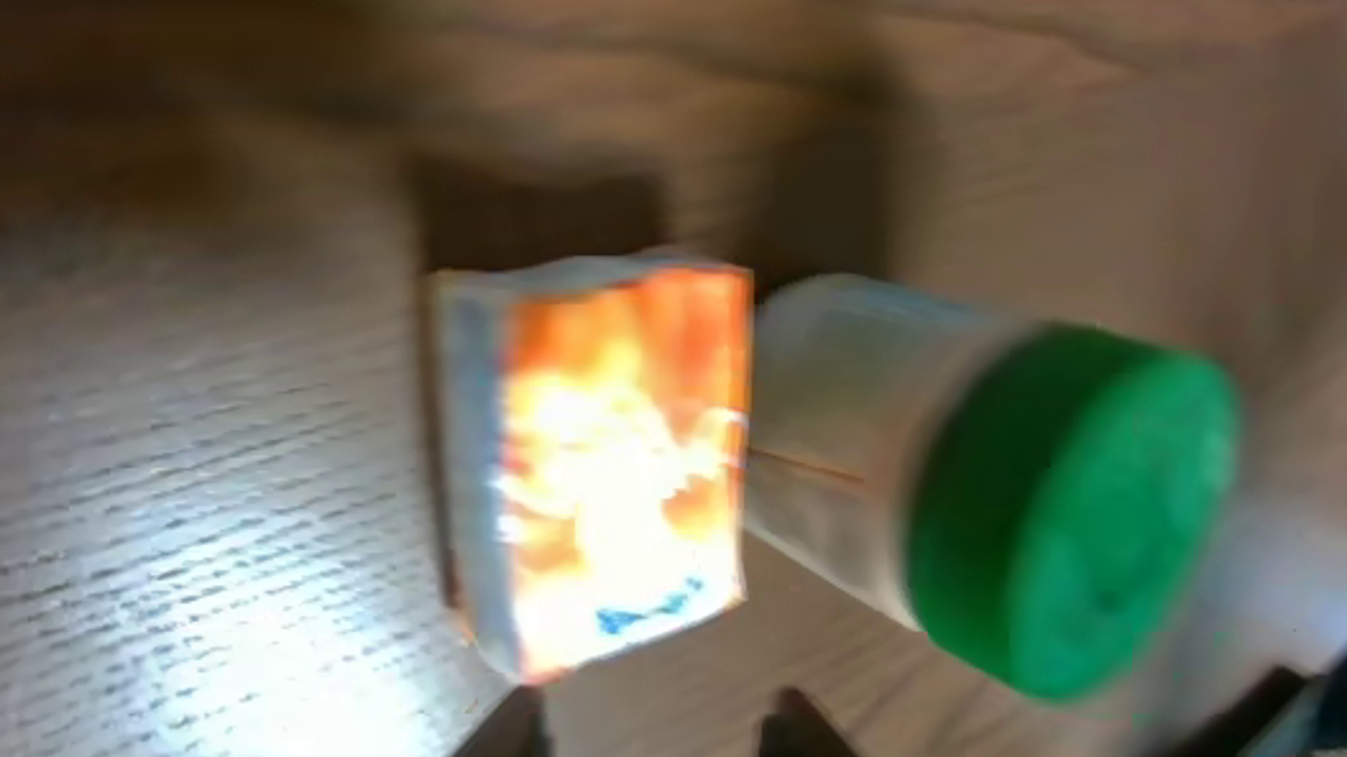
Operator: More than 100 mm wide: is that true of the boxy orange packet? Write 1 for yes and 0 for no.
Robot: 0
